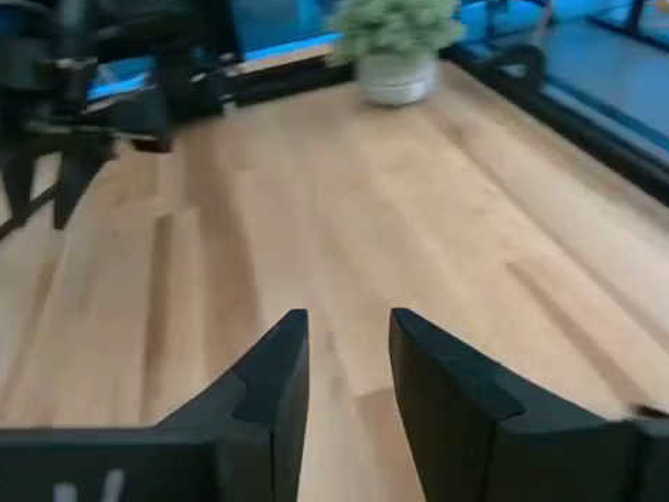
* **Vertical end effector aim correction toward the plant at <395, 23> (wrist cam):** up
* **forward gap from the gripper tips along the gripper's axis to the plant at <395, 23> (cm):** 42.2
* **lateral move to align with the plant at <395, 23> (cm):** 7.4 right
